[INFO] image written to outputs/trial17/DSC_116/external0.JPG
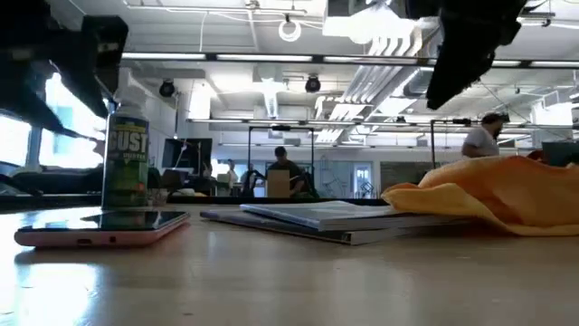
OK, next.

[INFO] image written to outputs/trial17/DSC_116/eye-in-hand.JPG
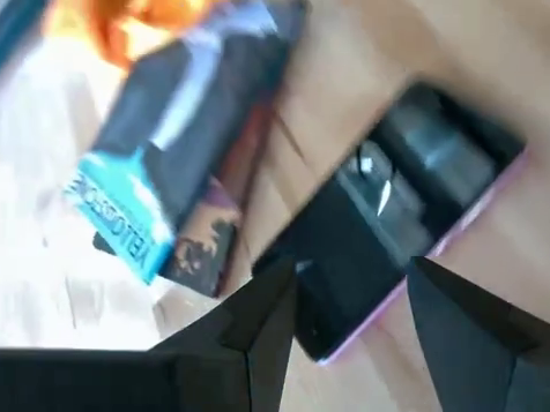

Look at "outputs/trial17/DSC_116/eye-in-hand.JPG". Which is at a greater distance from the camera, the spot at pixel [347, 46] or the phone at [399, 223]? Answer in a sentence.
The spot at pixel [347, 46] is further.
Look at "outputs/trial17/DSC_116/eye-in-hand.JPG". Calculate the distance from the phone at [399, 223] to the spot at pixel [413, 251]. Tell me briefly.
Straight line: 1.6 cm.
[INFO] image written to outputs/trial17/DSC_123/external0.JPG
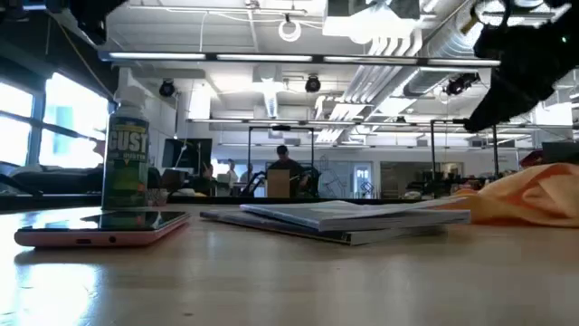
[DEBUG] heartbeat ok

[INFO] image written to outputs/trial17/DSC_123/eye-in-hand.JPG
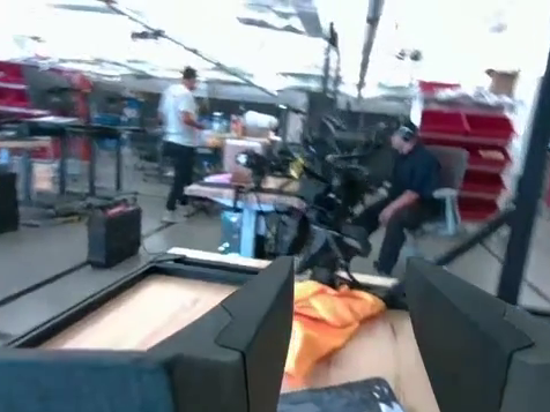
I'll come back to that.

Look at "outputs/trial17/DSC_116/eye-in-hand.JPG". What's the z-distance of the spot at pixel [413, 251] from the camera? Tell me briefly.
Close to 17.7 cm.
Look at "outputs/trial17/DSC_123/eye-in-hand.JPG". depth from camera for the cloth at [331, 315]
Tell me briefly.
Close to 61.6 cm.
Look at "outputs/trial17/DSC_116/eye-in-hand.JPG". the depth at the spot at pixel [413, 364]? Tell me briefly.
16.9 cm or so.
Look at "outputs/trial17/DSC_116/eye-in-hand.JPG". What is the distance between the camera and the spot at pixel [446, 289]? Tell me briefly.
About 7.8 cm from the camera.
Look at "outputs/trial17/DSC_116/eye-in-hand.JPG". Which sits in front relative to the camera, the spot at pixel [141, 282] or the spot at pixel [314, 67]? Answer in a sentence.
The spot at pixel [314, 67] is nearer the lens.
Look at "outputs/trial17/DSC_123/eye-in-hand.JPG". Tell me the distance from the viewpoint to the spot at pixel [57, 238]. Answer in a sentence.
It's about 362.6 cm away.
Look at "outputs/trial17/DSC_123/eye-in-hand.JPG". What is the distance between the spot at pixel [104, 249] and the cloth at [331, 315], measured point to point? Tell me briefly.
About 270.3 cm apart.
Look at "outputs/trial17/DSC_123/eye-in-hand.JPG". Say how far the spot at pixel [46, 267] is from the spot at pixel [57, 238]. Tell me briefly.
Estimated: 78.1 cm.
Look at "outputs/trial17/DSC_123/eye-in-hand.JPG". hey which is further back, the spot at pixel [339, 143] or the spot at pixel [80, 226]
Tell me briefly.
Farther: the spot at pixel [80, 226]
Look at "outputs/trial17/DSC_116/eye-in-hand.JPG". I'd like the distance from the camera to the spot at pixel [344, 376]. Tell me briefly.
Roughly 18.7 cm.
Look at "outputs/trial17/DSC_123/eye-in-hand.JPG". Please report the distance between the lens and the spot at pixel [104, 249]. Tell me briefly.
294.8 cm from the camera.
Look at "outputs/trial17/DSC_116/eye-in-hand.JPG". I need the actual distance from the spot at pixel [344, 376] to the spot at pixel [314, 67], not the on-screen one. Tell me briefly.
Estimated: 19.3 cm.
